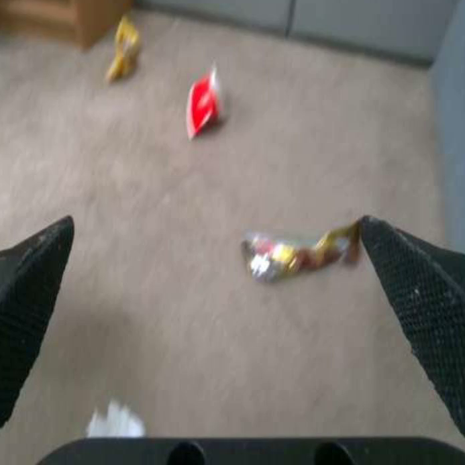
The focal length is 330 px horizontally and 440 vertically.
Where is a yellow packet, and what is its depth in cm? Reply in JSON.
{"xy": [124, 45], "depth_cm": 92.8}
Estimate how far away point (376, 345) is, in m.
0.45
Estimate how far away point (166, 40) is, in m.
1.02
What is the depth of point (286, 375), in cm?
43.4
